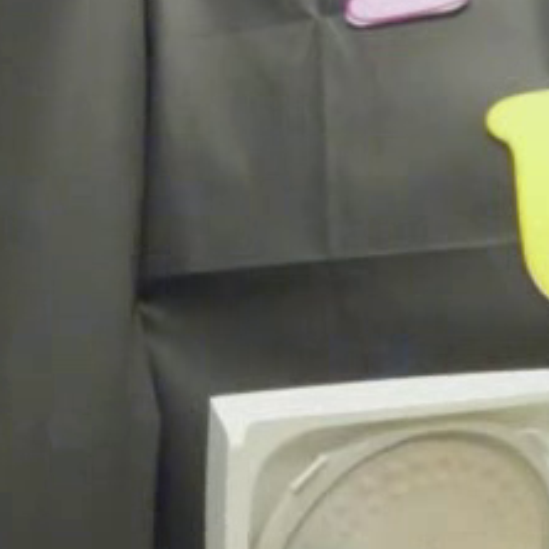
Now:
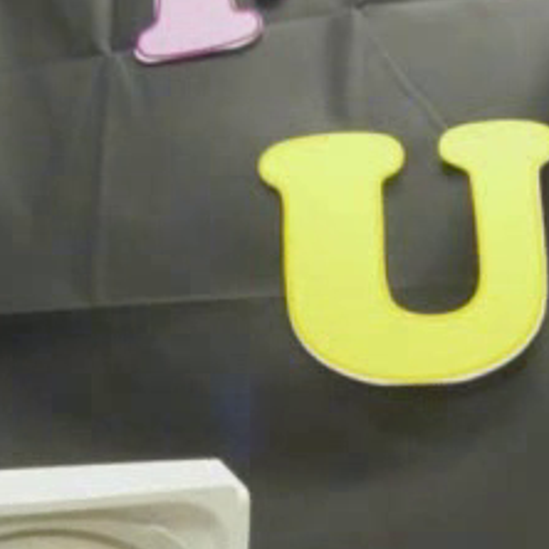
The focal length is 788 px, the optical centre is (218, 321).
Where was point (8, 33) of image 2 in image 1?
[209, 0]
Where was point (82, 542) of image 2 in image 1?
[471, 445]
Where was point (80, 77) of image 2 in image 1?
[291, 41]
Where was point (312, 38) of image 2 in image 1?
[522, 1]
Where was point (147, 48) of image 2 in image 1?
[358, 12]
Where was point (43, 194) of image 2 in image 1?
[265, 153]
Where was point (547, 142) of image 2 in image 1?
out of view
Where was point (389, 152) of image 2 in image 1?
out of view
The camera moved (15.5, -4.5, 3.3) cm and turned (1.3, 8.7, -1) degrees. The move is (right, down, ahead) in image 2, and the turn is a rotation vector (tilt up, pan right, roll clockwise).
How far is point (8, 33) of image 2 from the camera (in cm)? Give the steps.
Same point in image 1: (209, 0)
Lens distortion: too large to triangulate
Depth by eye: about 119.8 cm
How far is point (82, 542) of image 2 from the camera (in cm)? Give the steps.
Same point in image 1: (471, 445)
Lens distortion: too large to triangulate
Depth by eye: about 41.8 cm
